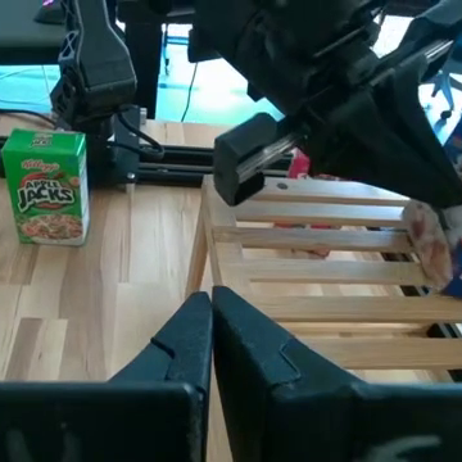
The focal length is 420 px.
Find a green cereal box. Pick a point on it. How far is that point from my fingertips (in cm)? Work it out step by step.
Where the fingertips would meet: at (213, 300), depth ~ 10.9 cm
Green cereal box: at (44, 154), depth ~ 39.2 cm
Ahead = object depth - fingertip depth = 39.2 - 10.9 = 28.3 cm
Right of the fingertips ~ -13.2 cm
Down from the fingertips ~ -9.0 cm
Distance = sqrt(ahead**2 + right**2 + down**2) = sqrt(28.3**2 + (-13.2)**2 + (-9.0)**2) = 32.5 cm
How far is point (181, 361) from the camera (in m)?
0.065
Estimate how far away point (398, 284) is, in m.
0.240
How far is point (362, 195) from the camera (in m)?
0.301
